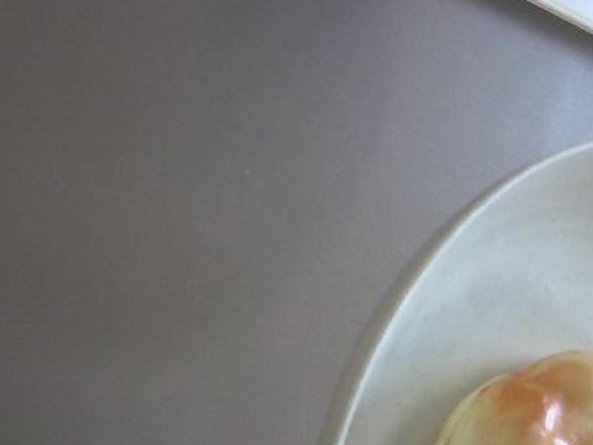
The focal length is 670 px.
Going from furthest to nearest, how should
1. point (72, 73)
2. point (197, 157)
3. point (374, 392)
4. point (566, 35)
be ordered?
point (566, 35)
point (197, 157)
point (72, 73)
point (374, 392)

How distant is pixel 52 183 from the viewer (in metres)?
0.239

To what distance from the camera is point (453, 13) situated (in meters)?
0.331

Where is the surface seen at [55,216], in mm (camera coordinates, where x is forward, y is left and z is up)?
(242, 89, 2)

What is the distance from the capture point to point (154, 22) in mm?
250

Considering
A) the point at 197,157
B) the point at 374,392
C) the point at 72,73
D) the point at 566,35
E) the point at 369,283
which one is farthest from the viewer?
the point at 566,35

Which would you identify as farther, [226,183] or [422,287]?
[226,183]

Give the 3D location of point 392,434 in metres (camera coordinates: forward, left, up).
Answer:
(0.170, -0.024, -0.053)

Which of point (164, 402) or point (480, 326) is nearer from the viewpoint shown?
point (480, 326)

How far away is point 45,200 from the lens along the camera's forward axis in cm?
23.9

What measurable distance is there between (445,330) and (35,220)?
5.90 inches

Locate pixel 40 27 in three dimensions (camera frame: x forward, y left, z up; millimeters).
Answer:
(227, 89, 68)

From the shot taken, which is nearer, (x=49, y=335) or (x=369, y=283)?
(x=49, y=335)

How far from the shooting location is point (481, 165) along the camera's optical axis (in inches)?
14.26

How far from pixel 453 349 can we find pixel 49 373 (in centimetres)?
15.6

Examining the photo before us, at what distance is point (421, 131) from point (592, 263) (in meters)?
0.143

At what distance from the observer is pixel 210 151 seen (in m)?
0.272

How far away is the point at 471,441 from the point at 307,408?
16.7 centimetres

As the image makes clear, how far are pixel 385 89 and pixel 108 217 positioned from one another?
144 millimetres

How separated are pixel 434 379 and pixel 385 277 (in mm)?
164

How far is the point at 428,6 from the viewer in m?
0.322

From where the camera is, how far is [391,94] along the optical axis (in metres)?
0.319

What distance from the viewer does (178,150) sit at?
0.264 metres
